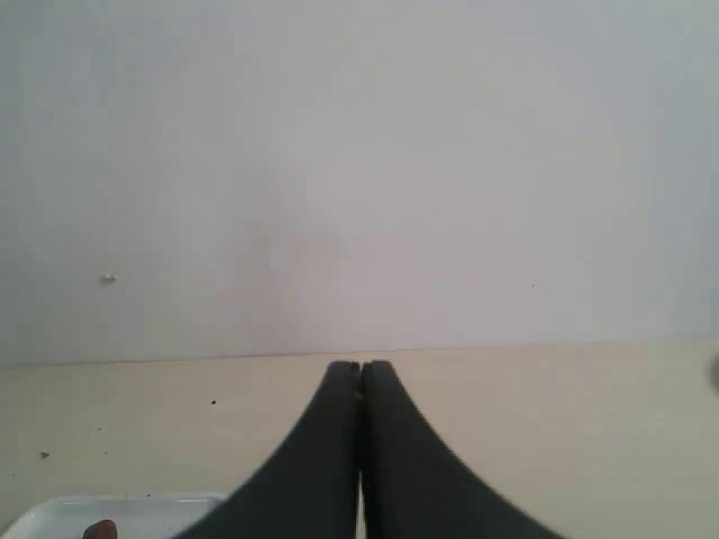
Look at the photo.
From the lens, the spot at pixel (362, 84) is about 622 millimetres away.
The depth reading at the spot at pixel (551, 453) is 504 millimetres.
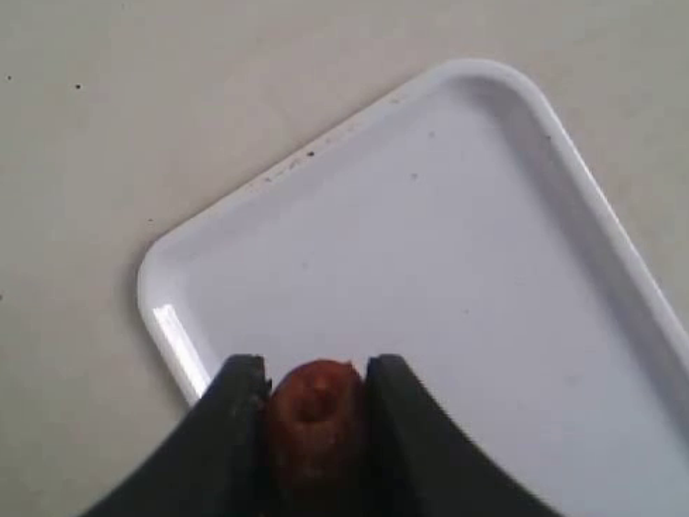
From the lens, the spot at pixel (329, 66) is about 270 millimetres away.
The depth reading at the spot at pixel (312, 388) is 111 millimetres.
